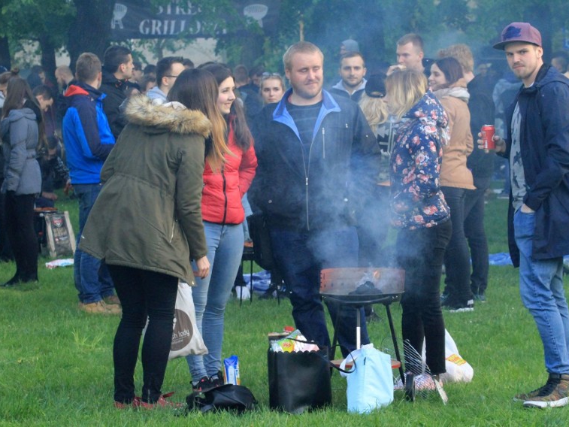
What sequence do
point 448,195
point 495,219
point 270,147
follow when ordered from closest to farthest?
point 270,147 → point 448,195 → point 495,219

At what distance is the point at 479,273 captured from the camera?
17.1 meters

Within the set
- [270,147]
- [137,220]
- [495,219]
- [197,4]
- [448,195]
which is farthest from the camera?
[197,4]

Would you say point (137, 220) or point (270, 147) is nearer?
point (137, 220)

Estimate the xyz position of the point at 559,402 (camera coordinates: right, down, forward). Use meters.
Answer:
(1.56, 1.07, 10.16)

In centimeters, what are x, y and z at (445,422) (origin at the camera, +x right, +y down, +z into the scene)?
(87, 113, 968)

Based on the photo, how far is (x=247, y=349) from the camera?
44.0 feet

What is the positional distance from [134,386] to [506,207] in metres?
19.2

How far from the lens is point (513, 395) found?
10.8m

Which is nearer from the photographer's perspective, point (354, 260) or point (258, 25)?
point (354, 260)

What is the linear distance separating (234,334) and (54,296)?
12.9 feet

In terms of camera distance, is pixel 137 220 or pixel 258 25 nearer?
pixel 137 220

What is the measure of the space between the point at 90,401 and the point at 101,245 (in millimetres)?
1322

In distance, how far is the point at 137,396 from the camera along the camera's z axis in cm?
1079

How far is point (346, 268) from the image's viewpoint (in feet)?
37.2

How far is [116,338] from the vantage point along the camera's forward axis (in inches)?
410

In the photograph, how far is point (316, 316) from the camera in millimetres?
11968

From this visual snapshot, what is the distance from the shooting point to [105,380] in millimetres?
11990

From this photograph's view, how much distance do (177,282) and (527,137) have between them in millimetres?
2163

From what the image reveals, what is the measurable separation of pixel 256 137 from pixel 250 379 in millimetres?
1610

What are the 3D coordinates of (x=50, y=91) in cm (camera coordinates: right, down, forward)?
(-350, -183, 2683)

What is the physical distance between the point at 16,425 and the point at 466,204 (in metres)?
7.81

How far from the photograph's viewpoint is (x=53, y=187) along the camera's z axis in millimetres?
30707
